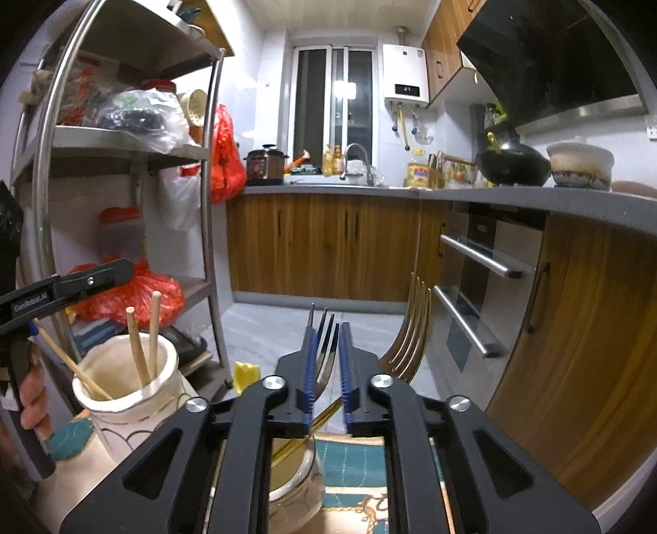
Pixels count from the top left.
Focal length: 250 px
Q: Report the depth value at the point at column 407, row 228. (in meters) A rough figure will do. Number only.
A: 1.42
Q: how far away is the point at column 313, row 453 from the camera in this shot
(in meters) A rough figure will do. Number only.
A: 0.11
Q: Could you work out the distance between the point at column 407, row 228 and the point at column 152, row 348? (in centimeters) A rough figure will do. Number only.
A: 145
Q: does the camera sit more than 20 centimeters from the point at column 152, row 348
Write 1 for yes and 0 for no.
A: 0
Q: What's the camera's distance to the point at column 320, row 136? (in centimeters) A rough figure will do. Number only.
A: 194
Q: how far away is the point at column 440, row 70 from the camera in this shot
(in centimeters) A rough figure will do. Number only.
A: 116
